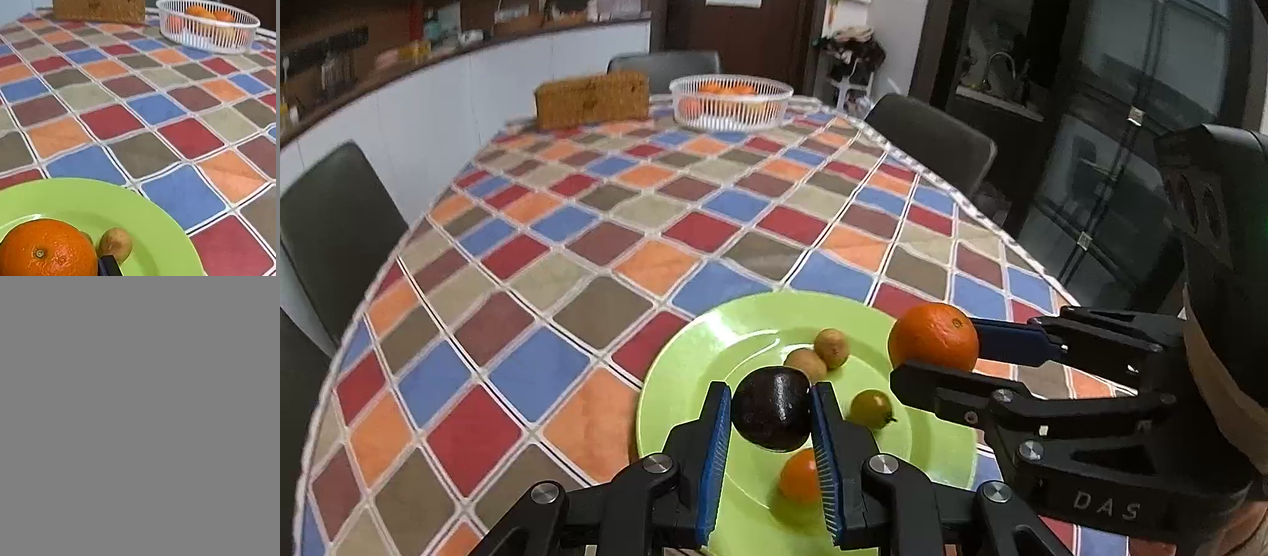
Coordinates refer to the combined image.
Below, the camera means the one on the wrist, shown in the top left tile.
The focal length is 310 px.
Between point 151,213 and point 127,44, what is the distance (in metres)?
0.48

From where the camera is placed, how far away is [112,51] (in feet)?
2.04

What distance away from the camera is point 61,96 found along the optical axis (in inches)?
17.94

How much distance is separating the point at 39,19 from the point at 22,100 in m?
0.51

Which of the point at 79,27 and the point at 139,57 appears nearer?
the point at 139,57

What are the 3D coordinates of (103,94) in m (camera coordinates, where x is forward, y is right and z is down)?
(0.466, -0.050, -0.065)

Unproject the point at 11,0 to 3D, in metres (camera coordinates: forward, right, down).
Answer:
(1.557, -0.654, -0.804)

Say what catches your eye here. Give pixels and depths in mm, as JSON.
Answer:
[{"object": "large orange", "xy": [45, 268], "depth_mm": 95}]

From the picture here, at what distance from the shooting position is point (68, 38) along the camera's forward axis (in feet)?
2.27

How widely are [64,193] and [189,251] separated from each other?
0.12 meters

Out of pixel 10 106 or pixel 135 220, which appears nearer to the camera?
pixel 135 220

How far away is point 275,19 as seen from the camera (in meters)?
2.04

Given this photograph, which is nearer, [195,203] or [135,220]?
[135,220]

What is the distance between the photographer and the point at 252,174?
13.68 inches

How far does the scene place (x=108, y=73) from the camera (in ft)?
1.74

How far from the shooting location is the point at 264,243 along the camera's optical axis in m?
0.27

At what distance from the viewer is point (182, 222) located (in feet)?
0.93

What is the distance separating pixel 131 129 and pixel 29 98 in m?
0.17
